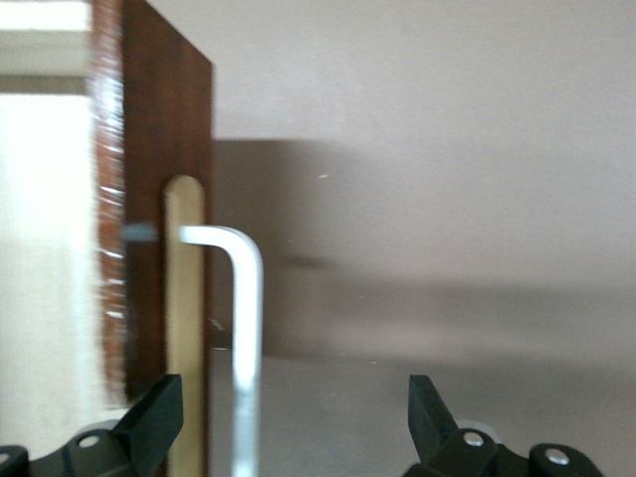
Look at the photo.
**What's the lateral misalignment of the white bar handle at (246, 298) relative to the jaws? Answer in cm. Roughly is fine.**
2 centimetres left

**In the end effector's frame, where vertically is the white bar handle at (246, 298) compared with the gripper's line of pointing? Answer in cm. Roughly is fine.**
4 centimetres up

